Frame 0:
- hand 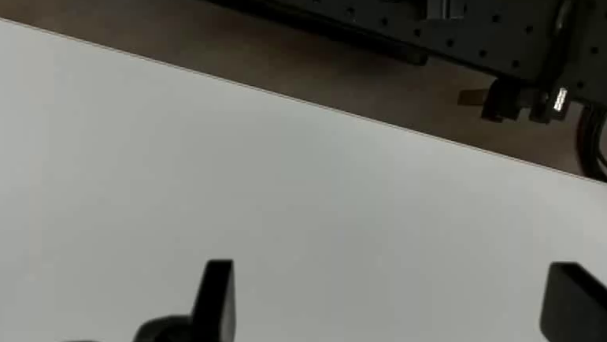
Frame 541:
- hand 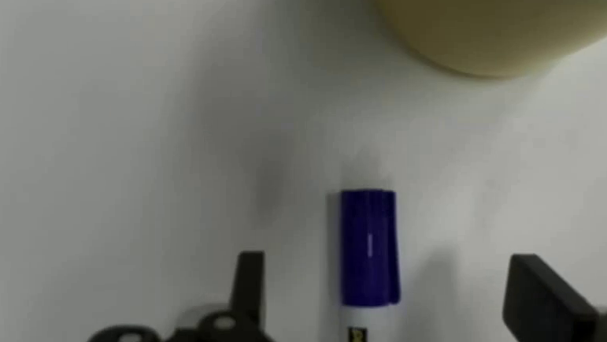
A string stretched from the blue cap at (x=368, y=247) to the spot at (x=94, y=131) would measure 0.10 m.
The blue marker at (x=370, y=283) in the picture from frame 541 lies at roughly 0.18 m from the camera.
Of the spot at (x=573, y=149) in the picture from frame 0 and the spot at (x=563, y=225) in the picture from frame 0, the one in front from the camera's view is the spot at (x=563, y=225) in the picture from frame 0.
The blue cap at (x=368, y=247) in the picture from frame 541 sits 0.18 m from the camera.
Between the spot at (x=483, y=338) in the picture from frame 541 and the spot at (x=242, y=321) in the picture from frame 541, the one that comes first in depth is the spot at (x=242, y=321) in the picture from frame 541.
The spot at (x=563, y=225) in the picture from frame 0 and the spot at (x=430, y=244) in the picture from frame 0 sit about 0.13 m from each other.
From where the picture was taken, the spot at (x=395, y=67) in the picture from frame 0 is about 1.37 m away.
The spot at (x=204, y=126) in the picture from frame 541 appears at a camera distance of 0.20 m.
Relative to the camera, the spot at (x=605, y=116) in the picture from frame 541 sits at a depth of 0.21 m.
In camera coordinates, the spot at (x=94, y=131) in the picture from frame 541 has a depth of 0.20 m.
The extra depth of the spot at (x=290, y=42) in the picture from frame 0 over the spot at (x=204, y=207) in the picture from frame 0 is 0.79 m.
